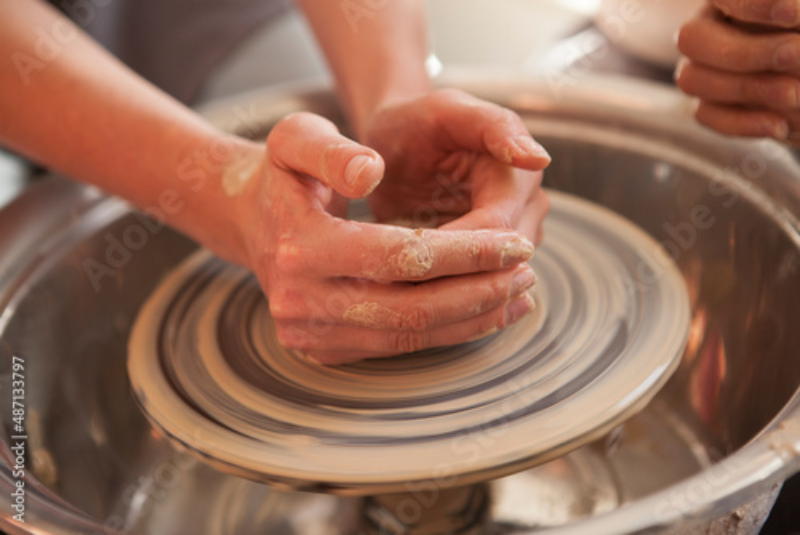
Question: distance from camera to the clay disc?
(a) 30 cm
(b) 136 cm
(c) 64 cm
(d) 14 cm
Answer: c

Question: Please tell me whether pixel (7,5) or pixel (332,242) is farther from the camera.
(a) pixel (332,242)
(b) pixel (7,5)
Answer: b

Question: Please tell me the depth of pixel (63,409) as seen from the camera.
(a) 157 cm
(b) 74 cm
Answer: b

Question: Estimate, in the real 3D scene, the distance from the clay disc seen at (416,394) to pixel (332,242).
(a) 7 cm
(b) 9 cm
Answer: b

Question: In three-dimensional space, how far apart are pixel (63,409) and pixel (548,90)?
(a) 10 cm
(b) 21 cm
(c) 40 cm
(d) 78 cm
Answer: c

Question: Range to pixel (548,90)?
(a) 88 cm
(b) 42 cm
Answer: a

